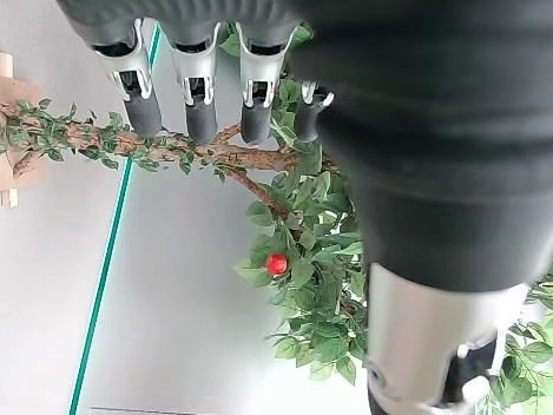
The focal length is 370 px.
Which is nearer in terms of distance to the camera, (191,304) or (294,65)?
(294,65)

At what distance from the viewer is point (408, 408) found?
0.09m

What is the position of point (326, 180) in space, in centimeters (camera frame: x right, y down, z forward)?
(8.9, -4.5, 68.1)

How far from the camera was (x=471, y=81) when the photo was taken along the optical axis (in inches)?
2.17

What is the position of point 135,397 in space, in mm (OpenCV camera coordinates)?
(-458, 618, 1111)

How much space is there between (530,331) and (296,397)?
759 millimetres

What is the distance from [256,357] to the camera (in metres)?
1.22

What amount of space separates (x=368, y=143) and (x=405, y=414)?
71 millimetres

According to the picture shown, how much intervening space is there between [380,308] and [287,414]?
1250 mm

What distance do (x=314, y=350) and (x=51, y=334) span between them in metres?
0.73

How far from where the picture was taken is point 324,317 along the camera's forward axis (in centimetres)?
72.7

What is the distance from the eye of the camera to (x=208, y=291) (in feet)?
4.30

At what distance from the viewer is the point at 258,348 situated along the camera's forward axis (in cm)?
123.7

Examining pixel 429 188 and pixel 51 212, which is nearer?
pixel 429 188

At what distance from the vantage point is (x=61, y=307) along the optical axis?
3.284 feet

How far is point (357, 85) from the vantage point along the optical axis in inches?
2.58

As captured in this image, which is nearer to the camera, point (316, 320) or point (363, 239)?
point (363, 239)

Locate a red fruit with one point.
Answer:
[275, 262]
